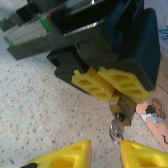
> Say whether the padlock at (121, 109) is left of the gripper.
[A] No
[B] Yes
A
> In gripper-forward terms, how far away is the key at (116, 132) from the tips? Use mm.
22 millimeters
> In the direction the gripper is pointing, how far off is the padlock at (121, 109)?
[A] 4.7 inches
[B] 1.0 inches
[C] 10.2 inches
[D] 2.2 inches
B
